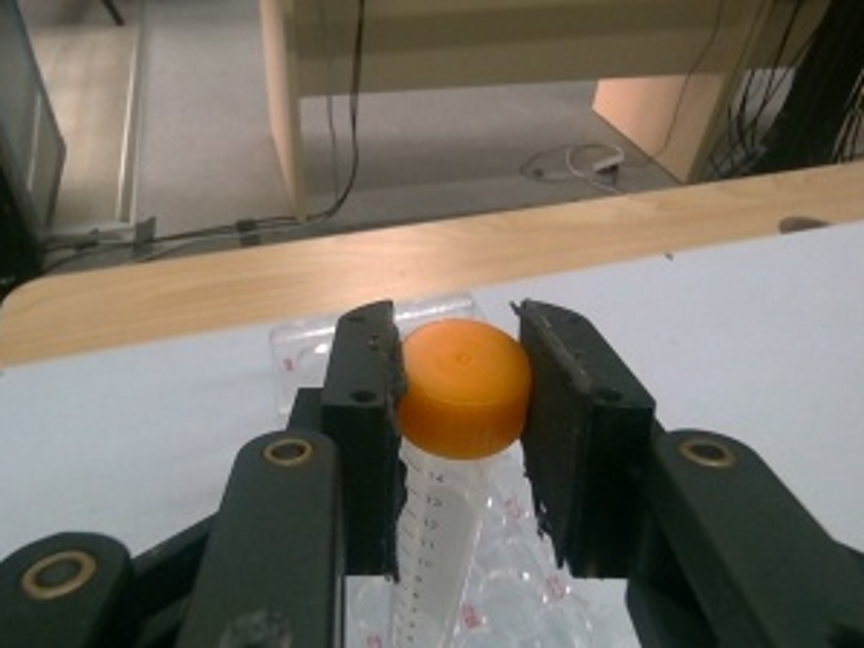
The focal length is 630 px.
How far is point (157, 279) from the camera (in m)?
0.39
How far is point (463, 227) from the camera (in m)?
0.44
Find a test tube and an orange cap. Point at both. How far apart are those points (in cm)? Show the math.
Test tube: at (463, 406), depth ≈ 8.9 cm
Orange cap: at (466, 363), depth ≈ 9.6 cm
Offset across the image ≈ 0.6 cm
Depth offset = 9.6 - 8.9 = 0.7 cm
Total distance = √(offset across the image² + depth offset²) = √(0.6² + 0.7²) = 0.9 cm
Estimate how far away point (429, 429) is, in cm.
9.2
